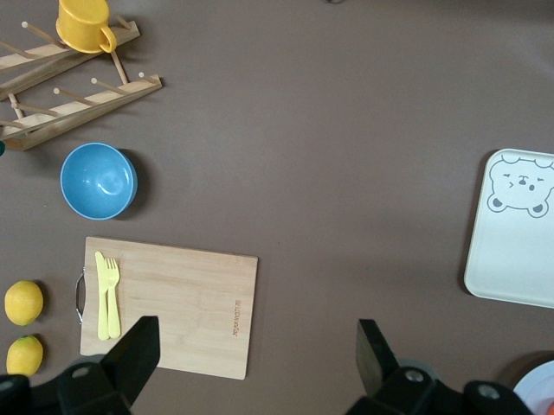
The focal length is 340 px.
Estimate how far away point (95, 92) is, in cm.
62.5
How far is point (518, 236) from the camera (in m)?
0.59
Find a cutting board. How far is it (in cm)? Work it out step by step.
Pixel: (199, 291)
Edge pixels: (85, 297), (251, 318)
Apparent span = √((251 - 85)² + (318 - 297)²) = 167 px
Actual span ≈ 32.4 cm
Distance from the camera = focal length · actual span / apparent span = 340 · 32.4 / 167 = 66.0 cm
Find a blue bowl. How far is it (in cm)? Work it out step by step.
Pixel: (99, 176)
Edge pixels: (70, 153), (125, 208)
Apparent span = √((125 - 70)² + (208 - 153)²) = 78 px
Actual span ≈ 13.2 cm
Distance from the camera = focal length · actual span / apparent span = 340 · 13.2 / 78 = 57.5 cm
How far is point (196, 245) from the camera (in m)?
0.63
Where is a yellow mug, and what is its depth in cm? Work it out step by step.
Pixel: (81, 25)
Edge pixels: (56, 26), (108, 26)
Apparent span = 108 - 56 = 52 px
Actual span ≈ 7.9 cm
Distance from the camera = focal length · actual span / apparent span = 340 · 7.9 / 52 = 51.7 cm
